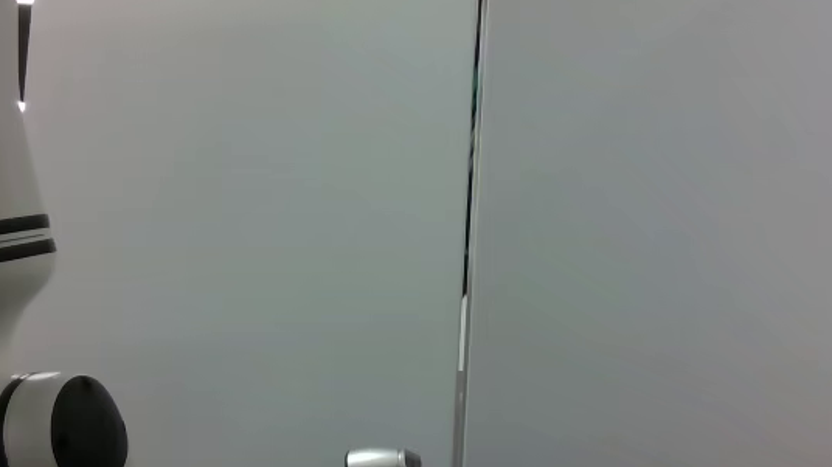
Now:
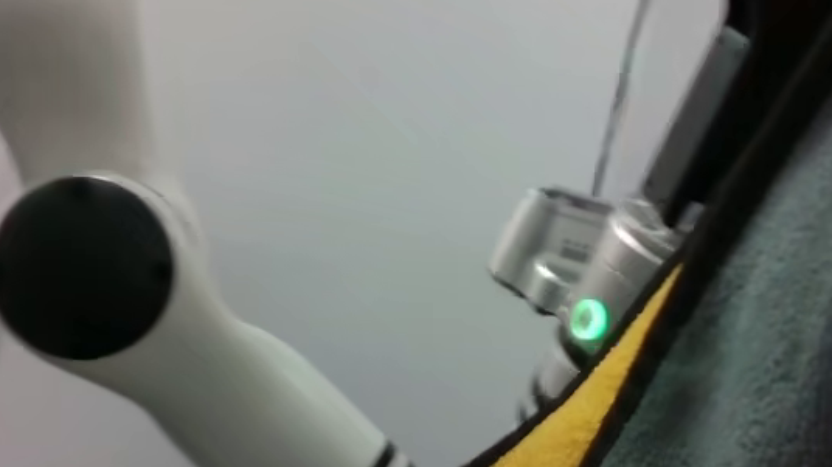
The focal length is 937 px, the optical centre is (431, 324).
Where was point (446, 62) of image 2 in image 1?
[343, 163]
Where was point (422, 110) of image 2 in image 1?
[330, 205]
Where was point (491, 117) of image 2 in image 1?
[386, 202]
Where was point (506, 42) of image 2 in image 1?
[389, 141]
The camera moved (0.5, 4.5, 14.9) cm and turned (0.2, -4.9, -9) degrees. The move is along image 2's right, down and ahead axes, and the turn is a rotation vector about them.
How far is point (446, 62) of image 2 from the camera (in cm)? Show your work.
Match in image 1: (343, 163)
Lens distortion: small
Without the rotation = (343, 163) rotated by (-0.2, 4.9, 9) degrees = (449, 161)
Parallax in y = 161 - 62 = 99 px
Pixels from centre = 161 - 324 = -163 px
Depth = (focal length * move down - pixels from centre * move ahead) / parallax = (937 * 4.5 - (-163) * 14.9) / 99 = (4216.5 - (-2428.7)) / 99 = 6645.2 / 99 = 67.1 cm
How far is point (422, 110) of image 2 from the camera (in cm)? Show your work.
Match in image 1: (330, 205)
Lens distortion: small
Without the rotation = (330, 205) rotated by (-0.2, 4.9, 9) degrees = (430, 201)
Parallax in y = 201 - 110 = 91 px
Pixels from centre = 201 - 324 = -123 px
Depth = (focal length * move down - pixels from centre * move ahead) / parallax = (937 * 4.5 - (-123) * 14.9) / 91 = (4216.5 - (-1832.7)) / 91 = 6049.2 / 91 = 66.5 cm
